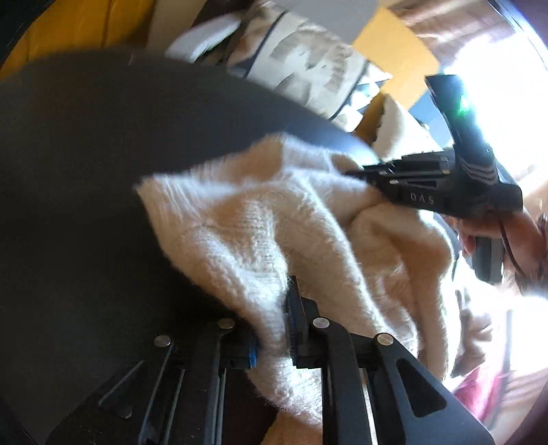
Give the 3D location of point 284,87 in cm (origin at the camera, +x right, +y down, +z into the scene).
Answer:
(4.1, -44.1, 55.1)

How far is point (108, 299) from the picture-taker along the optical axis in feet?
0.370

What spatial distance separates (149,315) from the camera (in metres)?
0.124

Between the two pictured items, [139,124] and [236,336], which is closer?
[236,336]

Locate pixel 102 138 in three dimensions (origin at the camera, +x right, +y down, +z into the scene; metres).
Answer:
(-0.166, -0.089, 0.143)

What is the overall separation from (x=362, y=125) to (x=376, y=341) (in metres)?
0.854

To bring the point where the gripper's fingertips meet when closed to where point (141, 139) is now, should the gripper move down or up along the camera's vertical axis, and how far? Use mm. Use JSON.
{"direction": "up", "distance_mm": 121}

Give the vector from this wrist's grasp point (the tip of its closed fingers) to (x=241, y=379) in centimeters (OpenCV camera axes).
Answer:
(-2.3, 8.6, 0.4)

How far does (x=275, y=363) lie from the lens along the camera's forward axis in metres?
0.082

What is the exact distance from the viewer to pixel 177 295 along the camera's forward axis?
0.456 feet

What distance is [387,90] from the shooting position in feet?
2.000

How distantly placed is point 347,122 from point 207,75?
57.8 cm

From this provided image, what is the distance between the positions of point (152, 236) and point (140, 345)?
0.085 m

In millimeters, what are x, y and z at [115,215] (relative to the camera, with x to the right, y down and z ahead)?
(-124, -10, 135)

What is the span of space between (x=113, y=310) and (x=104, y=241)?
0.054 metres

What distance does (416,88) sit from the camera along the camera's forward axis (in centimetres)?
57.7

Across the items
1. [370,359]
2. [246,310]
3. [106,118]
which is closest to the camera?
[370,359]

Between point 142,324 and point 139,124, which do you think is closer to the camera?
point 142,324

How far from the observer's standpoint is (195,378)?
5.0cm

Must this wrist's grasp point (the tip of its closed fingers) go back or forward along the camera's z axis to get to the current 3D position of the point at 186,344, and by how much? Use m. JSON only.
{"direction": "back", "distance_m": 0.061}

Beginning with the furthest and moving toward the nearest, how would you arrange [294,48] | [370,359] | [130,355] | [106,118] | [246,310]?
[294,48]
[106,118]
[130,355]
[246,310]
[370,359]

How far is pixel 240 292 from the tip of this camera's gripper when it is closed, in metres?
0.045

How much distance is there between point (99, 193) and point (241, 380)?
0.193 m

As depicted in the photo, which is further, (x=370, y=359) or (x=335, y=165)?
(x=335, y=165)

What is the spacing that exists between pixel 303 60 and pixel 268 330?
0.697 m

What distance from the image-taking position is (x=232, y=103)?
0.748ft

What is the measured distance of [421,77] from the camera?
0.534 metres
